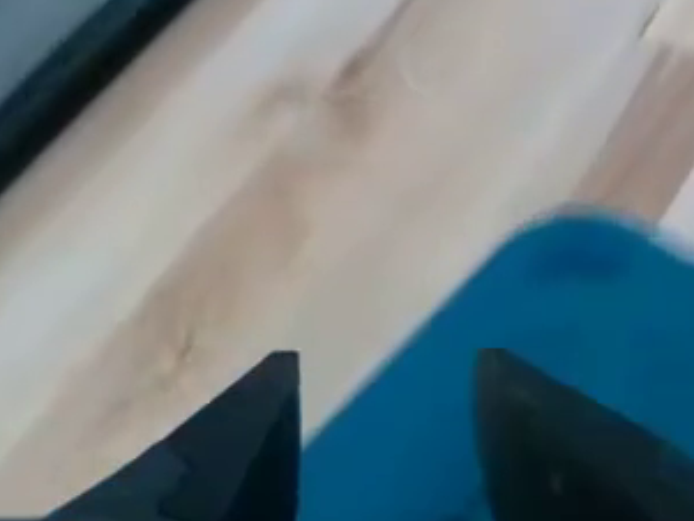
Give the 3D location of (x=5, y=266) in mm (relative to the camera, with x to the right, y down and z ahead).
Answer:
(-130, 2, 280)

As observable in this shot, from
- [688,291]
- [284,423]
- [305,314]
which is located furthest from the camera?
[305,314]

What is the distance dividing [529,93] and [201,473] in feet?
0.717

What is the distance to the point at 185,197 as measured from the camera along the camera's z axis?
0.901 feet

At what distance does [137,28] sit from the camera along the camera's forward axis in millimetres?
328

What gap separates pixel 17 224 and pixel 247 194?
0.099 m

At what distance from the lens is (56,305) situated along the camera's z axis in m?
0.262

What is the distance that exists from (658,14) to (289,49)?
13.9 cm

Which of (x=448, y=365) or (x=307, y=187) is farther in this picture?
(x=307, y=187)

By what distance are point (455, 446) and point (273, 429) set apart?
0.103 meters

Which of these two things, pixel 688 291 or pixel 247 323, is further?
pixel 247 323

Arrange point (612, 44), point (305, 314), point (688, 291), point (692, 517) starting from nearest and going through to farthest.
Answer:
point (692, 517), point (688, 291), point (305, 314), point (612, 44)

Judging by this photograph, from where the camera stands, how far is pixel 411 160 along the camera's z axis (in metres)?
0.255

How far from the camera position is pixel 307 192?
260 millimetres

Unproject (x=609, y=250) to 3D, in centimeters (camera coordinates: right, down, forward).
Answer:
(5.2, -0.2, 15.0)

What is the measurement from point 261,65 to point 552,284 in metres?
0.186

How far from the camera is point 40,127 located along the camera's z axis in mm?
309

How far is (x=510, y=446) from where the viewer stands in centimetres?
9.0

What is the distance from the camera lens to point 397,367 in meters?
0.142

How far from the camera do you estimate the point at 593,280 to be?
15.8cm

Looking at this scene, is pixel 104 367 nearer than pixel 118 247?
Yes

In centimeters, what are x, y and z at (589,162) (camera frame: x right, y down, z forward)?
(7.6, -3.1, 23.6)

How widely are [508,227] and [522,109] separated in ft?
0.160
